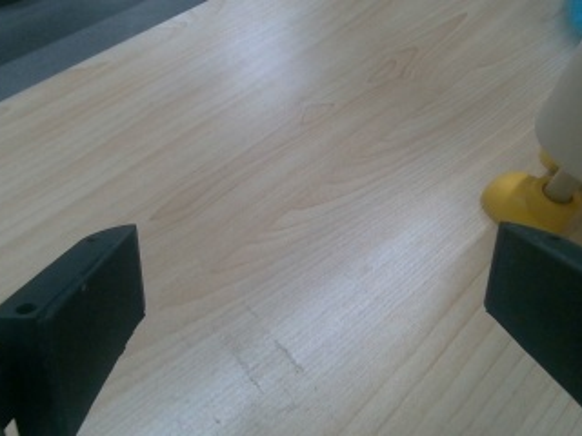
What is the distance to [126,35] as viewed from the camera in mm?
1329

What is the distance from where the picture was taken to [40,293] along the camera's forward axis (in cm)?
6.3

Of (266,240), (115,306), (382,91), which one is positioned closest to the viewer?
(115,306)

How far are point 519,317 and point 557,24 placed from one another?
0.36m

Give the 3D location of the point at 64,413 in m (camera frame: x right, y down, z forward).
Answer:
(-0.037, 0.032, 0.062)

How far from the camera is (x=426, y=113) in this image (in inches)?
11.44

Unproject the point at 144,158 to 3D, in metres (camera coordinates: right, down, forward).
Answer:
(-0.102, -0.041, 0.270)

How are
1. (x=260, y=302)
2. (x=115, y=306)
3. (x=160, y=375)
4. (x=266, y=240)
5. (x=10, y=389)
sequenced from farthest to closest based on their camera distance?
(x=266, y=240) → (x=260, y=302) → (x=160, y=375) → (x=115, y=306) → (x=10, y=389)

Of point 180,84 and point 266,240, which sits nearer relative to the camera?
point 266,240

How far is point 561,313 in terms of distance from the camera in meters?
0.08

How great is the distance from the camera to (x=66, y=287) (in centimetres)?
6.5

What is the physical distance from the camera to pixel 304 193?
0.25 m

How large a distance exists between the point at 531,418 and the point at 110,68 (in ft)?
1.21

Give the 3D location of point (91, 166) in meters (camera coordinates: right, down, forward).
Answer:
(-0.138, -0.036, 0.267)

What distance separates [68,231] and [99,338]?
0.20 m

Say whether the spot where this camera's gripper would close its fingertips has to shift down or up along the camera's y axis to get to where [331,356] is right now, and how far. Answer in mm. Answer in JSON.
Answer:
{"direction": "down", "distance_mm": 62}

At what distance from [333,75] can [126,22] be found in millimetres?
1358

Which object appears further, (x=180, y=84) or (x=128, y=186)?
(x=180, y=84)

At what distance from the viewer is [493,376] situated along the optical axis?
194 millimetres

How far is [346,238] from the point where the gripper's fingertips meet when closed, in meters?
0.13

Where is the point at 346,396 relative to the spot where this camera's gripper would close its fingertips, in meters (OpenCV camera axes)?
(0.022, 0.078, 0.076)

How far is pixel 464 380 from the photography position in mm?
193

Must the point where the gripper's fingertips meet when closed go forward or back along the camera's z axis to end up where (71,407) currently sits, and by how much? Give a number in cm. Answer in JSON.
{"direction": "back", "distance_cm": 5.0}

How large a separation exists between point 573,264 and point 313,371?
0.14 meters

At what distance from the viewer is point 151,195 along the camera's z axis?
254 millimetres

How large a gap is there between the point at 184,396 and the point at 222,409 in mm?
20

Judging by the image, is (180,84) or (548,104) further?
(180,84)
